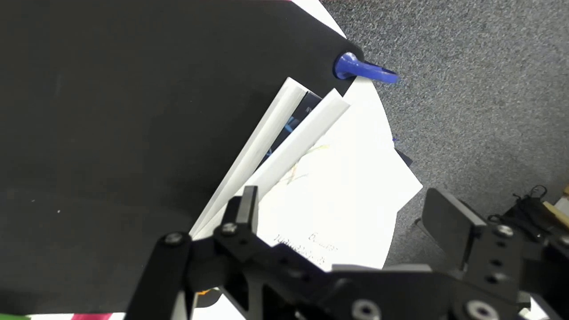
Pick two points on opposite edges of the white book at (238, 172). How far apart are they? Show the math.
Real size ≈ 20.7 cm
Edge pixels: (202, 227), (298, 83)
Apparent size = sqrt((298 - 202)^2 + (227 - 83)^2) = 173 px
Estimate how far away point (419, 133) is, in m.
1.602
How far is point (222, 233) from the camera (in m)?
0.112
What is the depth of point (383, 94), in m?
1.366
